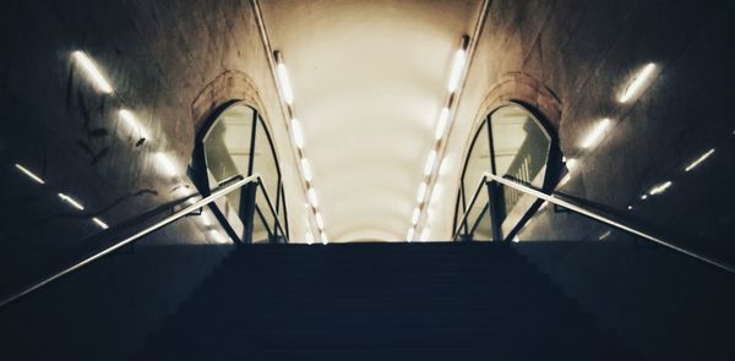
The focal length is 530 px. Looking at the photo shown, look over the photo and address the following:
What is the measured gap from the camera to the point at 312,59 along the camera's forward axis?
8.36m

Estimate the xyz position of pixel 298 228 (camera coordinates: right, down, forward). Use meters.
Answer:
(-1.50, 1.03, 11.48)

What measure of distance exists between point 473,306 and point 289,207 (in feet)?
23.6

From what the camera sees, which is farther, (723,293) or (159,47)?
(159,47)

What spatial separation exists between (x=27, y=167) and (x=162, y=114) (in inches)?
65.0

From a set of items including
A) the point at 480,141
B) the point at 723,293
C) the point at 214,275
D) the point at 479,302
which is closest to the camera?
the point at 723,293

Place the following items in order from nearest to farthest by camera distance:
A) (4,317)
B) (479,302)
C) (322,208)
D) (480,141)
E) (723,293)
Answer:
(4,317)
(723,293)
(479,302)
(480,141)
(322,208)

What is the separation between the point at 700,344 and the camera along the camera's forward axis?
2.66 m

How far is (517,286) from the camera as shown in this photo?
3893 millimetres

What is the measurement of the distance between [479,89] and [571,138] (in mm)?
3260

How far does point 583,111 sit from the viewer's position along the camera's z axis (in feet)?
13.8

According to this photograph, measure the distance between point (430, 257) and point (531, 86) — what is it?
214 cm

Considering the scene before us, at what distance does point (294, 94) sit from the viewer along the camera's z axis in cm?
925

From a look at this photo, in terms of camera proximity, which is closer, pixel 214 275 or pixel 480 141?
pixel 214 275

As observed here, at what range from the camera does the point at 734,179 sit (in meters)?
2.43

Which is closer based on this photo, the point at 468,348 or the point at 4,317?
the point at 4,317

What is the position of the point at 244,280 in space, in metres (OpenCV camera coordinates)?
(-0.97, 0.79, 4.20)

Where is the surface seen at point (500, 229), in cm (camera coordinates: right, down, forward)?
(162, 60, 645)

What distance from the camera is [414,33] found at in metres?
7.99

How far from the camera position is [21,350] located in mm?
2166

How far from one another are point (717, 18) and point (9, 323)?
3.41 meters

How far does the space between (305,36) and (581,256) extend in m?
5.20

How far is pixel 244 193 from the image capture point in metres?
6.44
